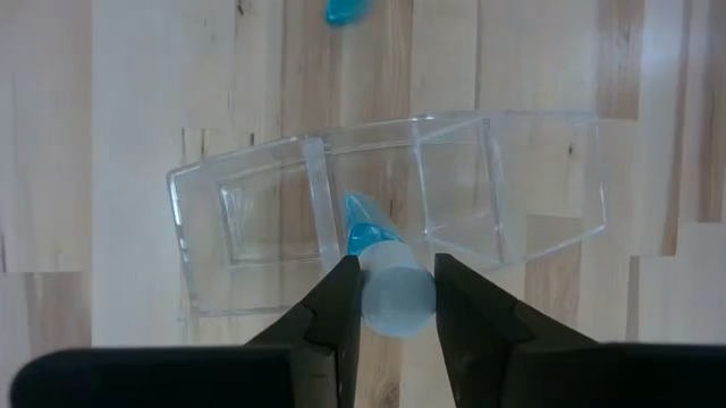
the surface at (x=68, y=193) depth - 190 mm.
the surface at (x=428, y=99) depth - 231 mm.
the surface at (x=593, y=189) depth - 260 mm.
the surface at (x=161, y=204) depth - 200 mm.
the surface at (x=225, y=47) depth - 203 mm.
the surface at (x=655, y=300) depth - 277 mm.
